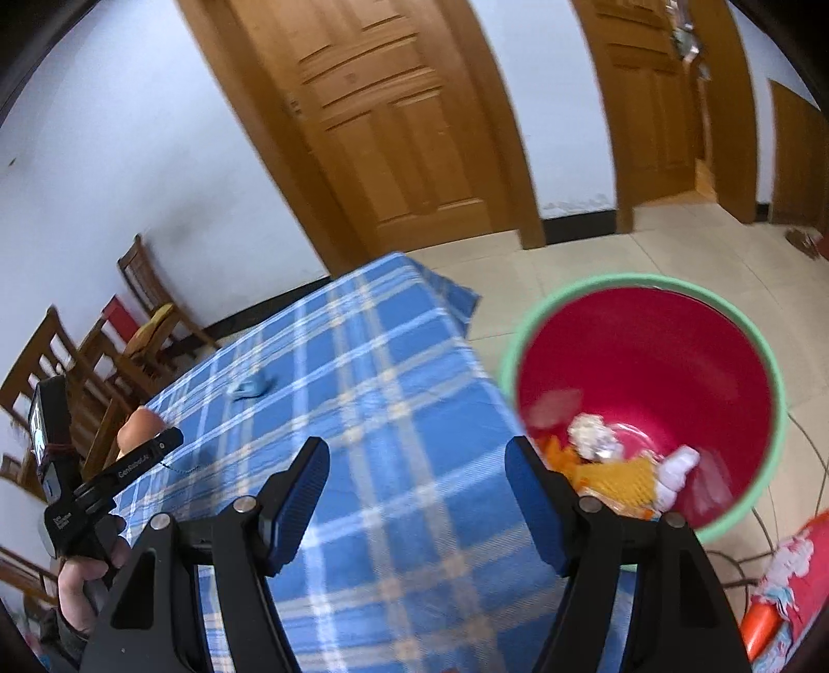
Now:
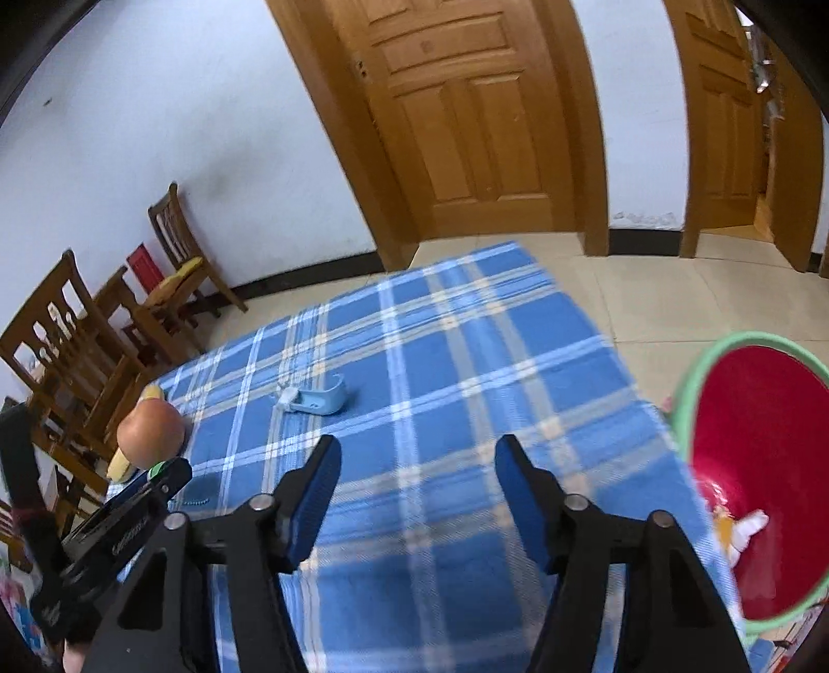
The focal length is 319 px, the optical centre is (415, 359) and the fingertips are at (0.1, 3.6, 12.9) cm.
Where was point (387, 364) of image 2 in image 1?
[295, 356]
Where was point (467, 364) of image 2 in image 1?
[343, 346]
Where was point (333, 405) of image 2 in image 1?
[258, 388]
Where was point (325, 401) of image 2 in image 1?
[253, 386]
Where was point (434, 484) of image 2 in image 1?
[312, 423]
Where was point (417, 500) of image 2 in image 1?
[302, 435]
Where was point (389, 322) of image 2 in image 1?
[300, 328]
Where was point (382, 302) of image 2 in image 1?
[297, 315]
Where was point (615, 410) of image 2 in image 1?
[436, 356]
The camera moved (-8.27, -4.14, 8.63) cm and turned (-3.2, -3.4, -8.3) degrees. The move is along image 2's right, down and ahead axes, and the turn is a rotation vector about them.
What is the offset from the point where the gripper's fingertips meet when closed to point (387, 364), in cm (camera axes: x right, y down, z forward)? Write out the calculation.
Same point in image 1: (295, 356)
Lens distortion: too large to triangulate
Depth ≈ 23.6 cm
Right of the camera = (x - centre x) · depth / focal length = (387 - 415) · 23.6 / 319 = -2.1 cm
Down from the camera = (y - centre y) · depth / focal length = (364 - 359) · 23.6 / 319 = 0.4 cm
Offset = (right, down, depth) - fingertips = (-2.1, 0.4, 23.6) - (0.1, 3.6, 12.9) = (-2.2, -3.2, 10.7) cm
If I closed now, would that point be between the fingertips? no
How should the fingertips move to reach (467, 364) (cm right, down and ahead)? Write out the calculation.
Same point in image 1: (343, 346)
Lens distortion: small
Corrected for the turn = (343, 346) rotated by (3.2, 3.4, 8.3) degrees = (366, 320)
Shift in x = 366 - 467 = -101 px
Pixels from centre = 366 - 415 = -49 px
Depth = (focal length · move right - pixels from centre · move ahead) / shift = (319 · (-8.27) - (-49) · 8.63) / (-101) = (-2638.13 - (-422.87)) / (-101) = -2215.26 / (-101) = 21.9 cm
Right of the camera = (x - centre x) · depth / focal length = (467 - 415) · 21.9 / 319 = 3.6 cm
Down from the camera = (y - centre y) · depth / focal length = (364 - 359) · 21.9 / 319 = 0.3 cm
Offset = (right, down, depth) - fingertips = (3.6, 0.3, 21.9) - (0.1, 3.6, 12.9) = (3.5, -3.3, 9.0) cm
If I closed now, would that point be between the fingertips? no
